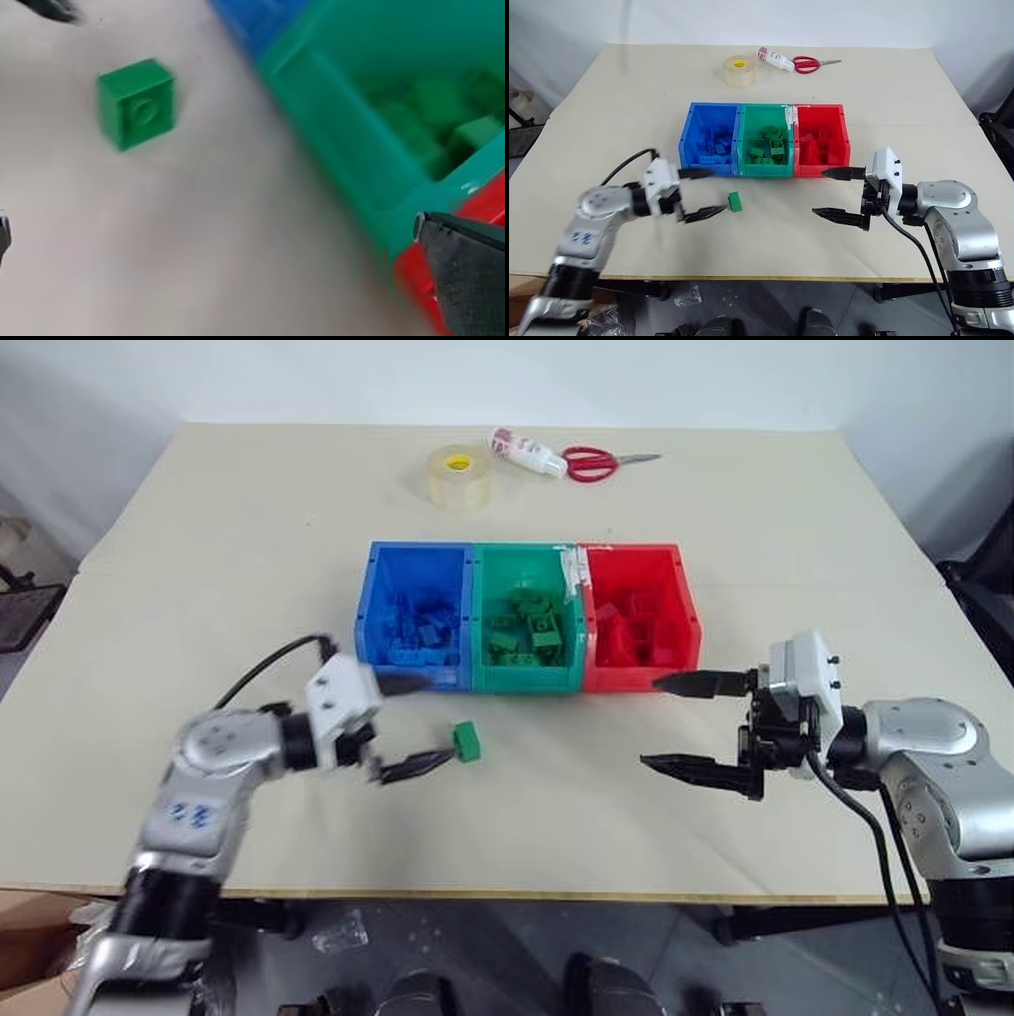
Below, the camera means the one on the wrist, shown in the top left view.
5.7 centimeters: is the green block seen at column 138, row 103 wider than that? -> no
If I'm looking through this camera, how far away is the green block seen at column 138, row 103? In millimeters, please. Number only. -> 274
